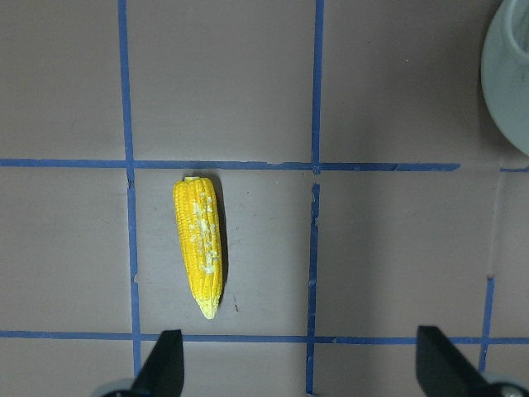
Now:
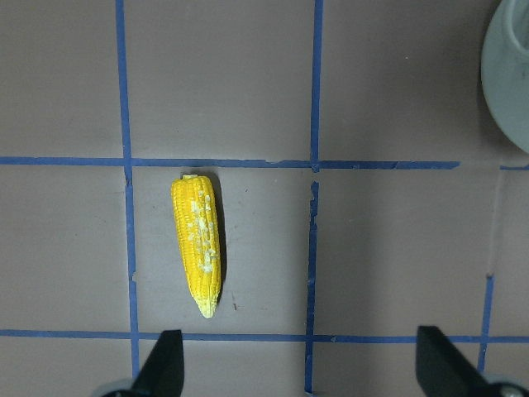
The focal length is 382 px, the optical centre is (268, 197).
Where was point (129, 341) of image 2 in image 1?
[131, 342]
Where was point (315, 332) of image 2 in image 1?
[316, 334]
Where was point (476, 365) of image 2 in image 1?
[477, 366]
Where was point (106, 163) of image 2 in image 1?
[108, 165]
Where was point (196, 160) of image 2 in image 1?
[198, 161]
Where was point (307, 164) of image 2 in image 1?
[308, 166]
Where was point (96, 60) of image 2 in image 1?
[98, 63]
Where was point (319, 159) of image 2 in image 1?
[320, 161]
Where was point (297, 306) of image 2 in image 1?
[298, 307]
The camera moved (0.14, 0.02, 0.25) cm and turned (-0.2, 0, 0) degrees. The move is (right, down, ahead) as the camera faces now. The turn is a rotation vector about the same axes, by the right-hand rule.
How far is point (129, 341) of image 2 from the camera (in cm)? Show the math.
In image 1: (131, 342)
Lens distortion: small
With the camera's turn undone = (131, 342) rotated by (0.2, 0, 0) degrees = (131, 340)
Shift in x = 131 − 129 = 2 px, too small to triangulate
Depth by eye ≈ 52.9 cm
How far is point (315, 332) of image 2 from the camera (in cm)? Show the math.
In image 1: (316, 334)
Lens distortion: small
With the camera's turn undone = (316, 334) rotated by (0.2, 0, 0) degrees = (316, 332)
Shift in x = 316 − 315 = 1 px, too small to triangulate
Depth by eye ≈ 52.4 cm
